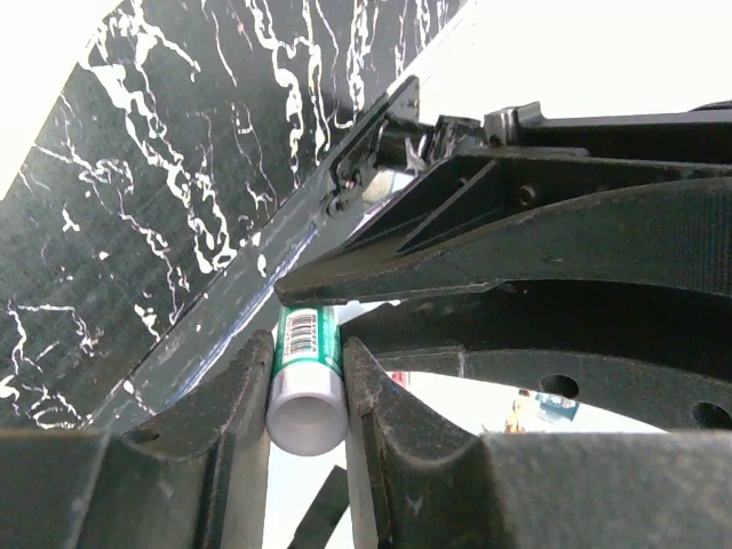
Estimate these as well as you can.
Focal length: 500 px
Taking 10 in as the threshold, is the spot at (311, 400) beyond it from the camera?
no
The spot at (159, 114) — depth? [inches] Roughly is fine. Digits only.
12
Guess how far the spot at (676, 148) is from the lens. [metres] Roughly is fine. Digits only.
0.13
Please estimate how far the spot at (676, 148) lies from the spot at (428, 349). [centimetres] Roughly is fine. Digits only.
8
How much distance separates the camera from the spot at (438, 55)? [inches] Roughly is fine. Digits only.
27
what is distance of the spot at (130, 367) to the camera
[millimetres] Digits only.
359
